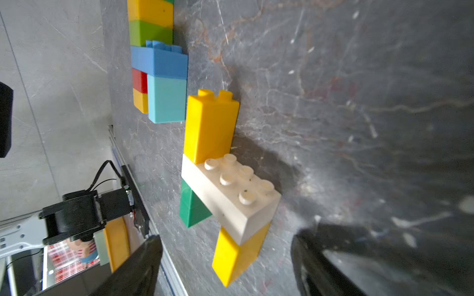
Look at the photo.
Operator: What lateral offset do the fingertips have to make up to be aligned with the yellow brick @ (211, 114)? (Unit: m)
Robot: Left by 0.011 m.
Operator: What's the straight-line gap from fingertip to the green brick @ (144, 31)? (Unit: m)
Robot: Approx. 0.173 m.
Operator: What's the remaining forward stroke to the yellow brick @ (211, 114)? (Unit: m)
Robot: Approx. 0.038 m.
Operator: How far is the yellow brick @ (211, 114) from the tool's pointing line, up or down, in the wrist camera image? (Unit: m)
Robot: Up by 0.059 m.
